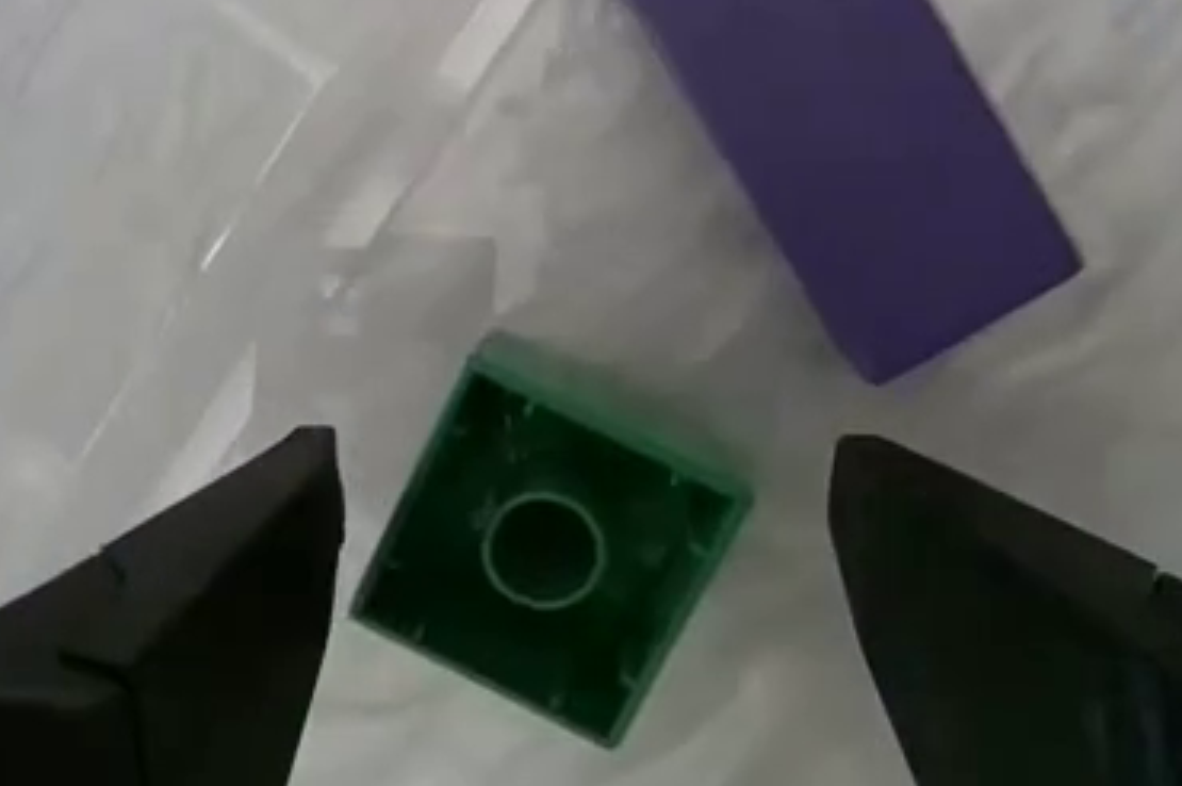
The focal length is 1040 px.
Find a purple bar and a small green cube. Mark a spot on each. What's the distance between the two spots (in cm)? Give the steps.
Purple bar: at (790, 30), depth: about 10.6 cm
Small green cube: at (554, 544), depth: about 11.5 cm
Difference across the image: about 6.0 cm
Depth difference = 11.5 - 10.6 = 0.9 cm
Distance = sqrt(difference across the image^2 + depth difference^2) = sqrt(6.0^2 + 0.9^2) = 6.1 cm
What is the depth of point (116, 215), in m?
0.138
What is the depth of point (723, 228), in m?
0.126
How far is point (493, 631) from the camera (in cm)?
11.7
